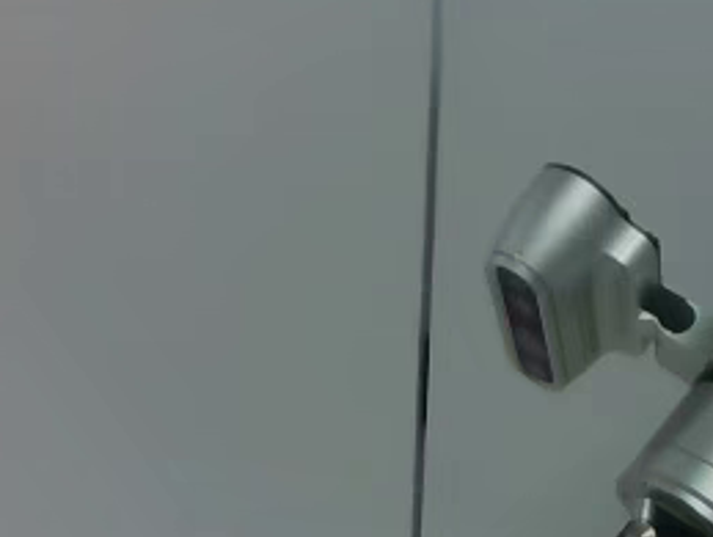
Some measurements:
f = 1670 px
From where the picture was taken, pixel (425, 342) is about 78.8 centimeters away.
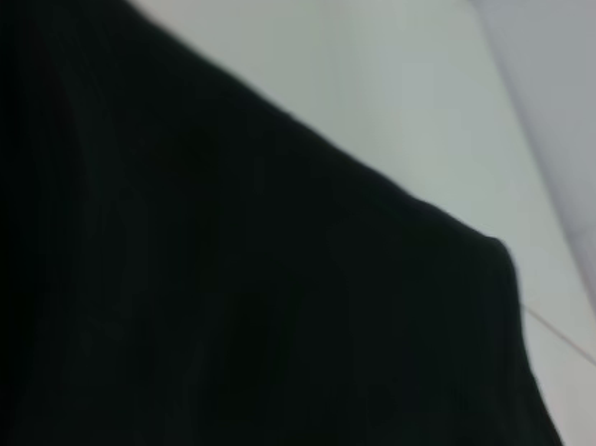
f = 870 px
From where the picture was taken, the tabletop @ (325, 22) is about 60.2 centimeters away.
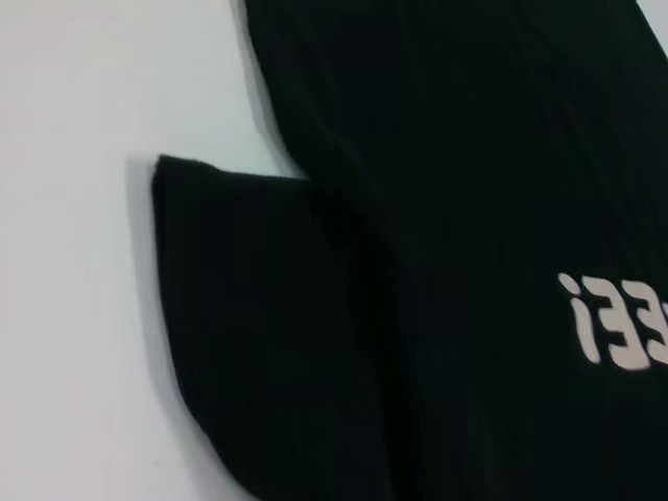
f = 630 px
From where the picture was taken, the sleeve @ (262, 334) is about 22.1 centimeters away.
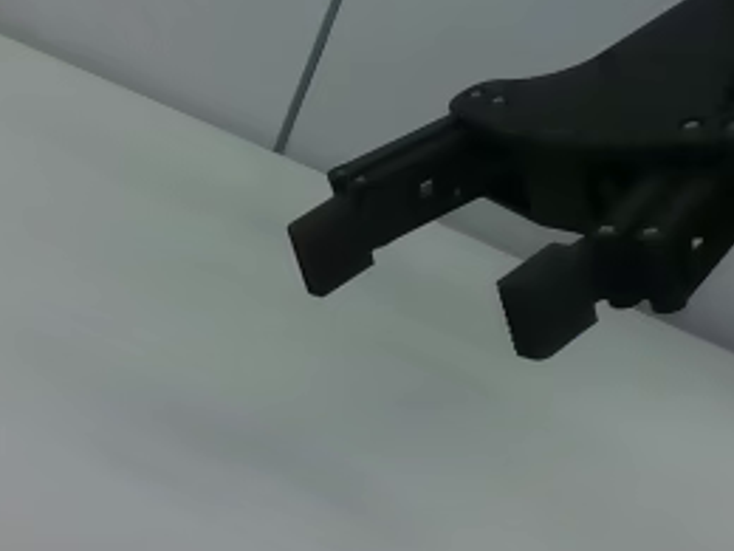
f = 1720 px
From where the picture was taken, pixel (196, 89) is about 86.5 centimeters away.
